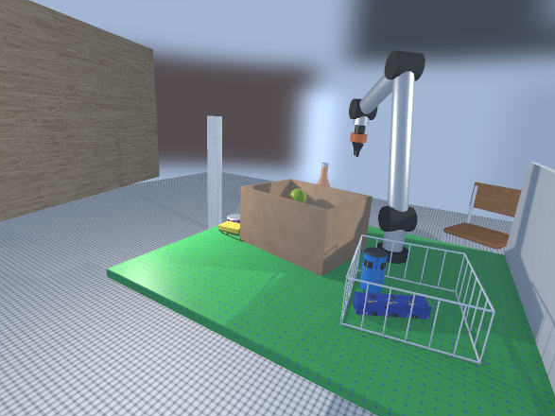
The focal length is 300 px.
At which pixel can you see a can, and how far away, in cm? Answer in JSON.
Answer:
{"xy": [372, 268], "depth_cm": 85.2}

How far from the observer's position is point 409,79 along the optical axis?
3.338ft

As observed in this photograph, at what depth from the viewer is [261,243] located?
1.13 m

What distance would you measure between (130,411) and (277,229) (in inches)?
43.47

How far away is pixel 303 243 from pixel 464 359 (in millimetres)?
512

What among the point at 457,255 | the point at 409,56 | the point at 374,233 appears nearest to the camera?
the point at 409,56

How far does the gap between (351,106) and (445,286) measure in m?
0.88

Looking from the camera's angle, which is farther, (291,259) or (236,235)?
(236,235)

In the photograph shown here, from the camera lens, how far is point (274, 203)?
3.426 ft

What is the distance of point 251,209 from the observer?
113.1 cm

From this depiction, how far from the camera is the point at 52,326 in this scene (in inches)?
72.69

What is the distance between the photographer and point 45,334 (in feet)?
5.85

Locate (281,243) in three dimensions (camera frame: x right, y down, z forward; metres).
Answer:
(0.013, 0.126, 1.056)

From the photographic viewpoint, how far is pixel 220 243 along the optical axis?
3.826 feet

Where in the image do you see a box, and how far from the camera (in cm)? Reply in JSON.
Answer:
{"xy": [395, 305], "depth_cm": 76.5}

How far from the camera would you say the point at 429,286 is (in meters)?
0.93

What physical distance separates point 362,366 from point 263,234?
0.59 metres

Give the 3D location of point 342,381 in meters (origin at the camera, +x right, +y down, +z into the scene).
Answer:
(0.124, 0.331, 0.574)
